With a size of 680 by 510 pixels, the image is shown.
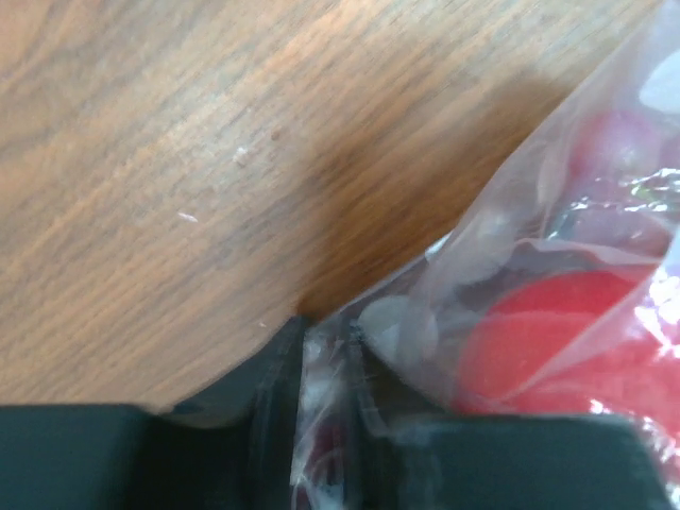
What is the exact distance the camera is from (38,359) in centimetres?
16.1

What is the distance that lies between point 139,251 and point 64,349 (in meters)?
0.057

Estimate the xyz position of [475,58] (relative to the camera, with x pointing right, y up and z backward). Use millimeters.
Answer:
(35, 55, -113)

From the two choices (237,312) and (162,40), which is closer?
(162,40)

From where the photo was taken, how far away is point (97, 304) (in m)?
0.150

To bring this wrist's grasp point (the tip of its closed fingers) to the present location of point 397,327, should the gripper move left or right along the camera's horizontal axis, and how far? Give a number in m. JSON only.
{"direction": "right", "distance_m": 0.026}

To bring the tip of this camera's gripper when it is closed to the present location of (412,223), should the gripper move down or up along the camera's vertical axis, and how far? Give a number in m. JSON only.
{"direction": "up", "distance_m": 0.036}

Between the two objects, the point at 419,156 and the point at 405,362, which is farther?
the point at 405,362

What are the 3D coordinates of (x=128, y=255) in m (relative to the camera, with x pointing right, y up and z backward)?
(-0.075, 0.001, -0.141)

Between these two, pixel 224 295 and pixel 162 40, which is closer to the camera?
pixel 162 40

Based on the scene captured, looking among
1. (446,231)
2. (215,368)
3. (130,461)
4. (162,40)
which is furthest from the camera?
(215,368)

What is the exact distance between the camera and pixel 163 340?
0.510 ft

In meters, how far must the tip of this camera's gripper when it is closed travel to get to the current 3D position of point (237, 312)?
0.032

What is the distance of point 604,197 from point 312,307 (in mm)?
99

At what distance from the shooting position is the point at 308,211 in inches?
5.23

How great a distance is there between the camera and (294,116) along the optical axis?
0.120m

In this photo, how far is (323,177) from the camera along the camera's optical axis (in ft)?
0.420

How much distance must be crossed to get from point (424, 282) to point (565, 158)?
0.187ft

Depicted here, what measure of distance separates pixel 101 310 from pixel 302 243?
0.263 ft

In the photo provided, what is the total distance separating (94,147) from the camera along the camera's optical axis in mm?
126

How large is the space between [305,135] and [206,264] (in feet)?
0.183

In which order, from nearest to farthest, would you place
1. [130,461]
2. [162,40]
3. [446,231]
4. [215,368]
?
[130,461] → [162,40] → [446,231] → [215,368]

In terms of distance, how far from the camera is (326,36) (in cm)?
11.1

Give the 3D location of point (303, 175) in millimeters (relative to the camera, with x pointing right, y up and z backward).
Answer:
(-13, 26, -128)

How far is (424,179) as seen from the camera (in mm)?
127

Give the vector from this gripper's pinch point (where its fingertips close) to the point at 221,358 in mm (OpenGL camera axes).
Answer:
(-40, -14, -10)

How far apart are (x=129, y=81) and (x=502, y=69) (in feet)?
0.346
